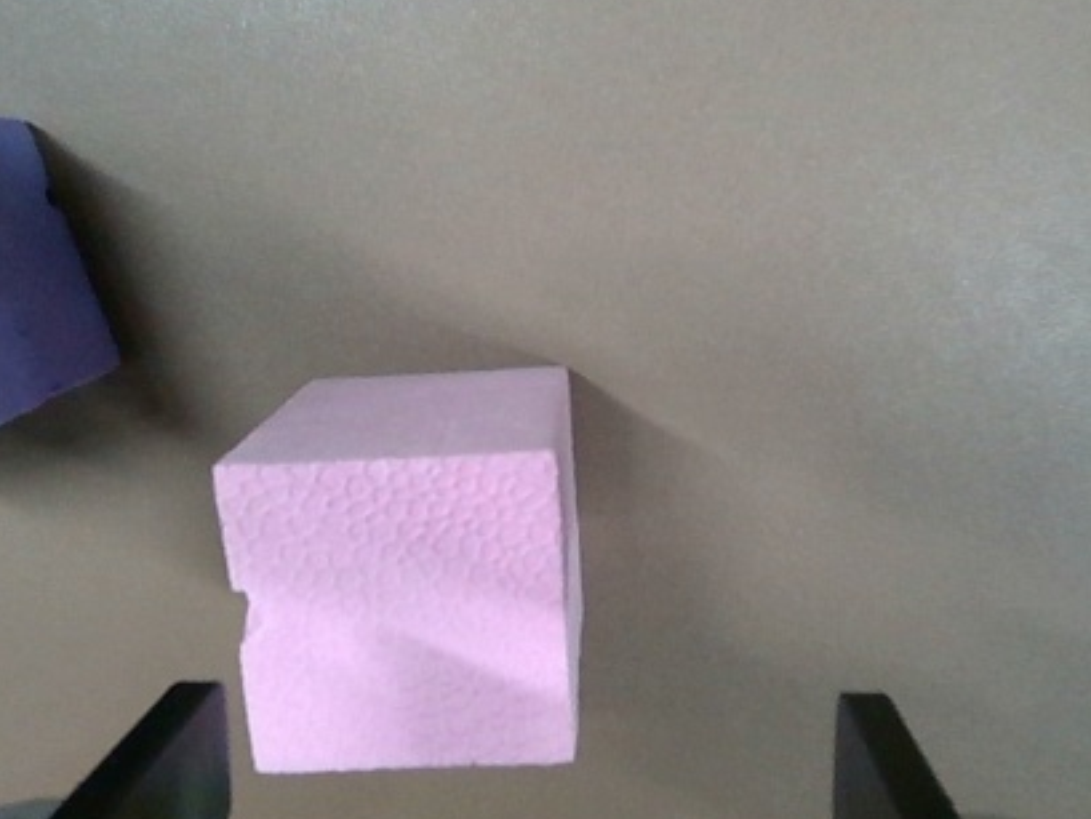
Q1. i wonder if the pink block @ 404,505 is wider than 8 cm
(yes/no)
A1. No

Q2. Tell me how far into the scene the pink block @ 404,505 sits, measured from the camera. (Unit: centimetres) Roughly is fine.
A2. 18 cm

